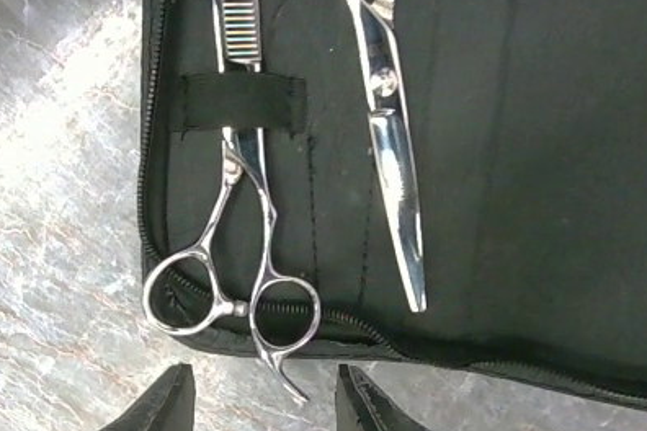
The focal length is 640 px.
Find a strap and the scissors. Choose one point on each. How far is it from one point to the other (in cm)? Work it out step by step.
Strap: pixel (242, 100), depth ≈ 19.2 cm
Scissors: pixel (236, 2), depth ≈ 18.7 cm
Offset in the image plane ≈ 2.8 cm
Depth offset = 19.2 − 18.7 = 0.5 cm
Straight-line distance = √(offset in the image plane² + depth offset²) = √(2.8² + 0.5²) = 2.8 cm
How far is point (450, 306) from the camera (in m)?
0.216
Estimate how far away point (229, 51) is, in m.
0.189
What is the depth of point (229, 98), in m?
0.191
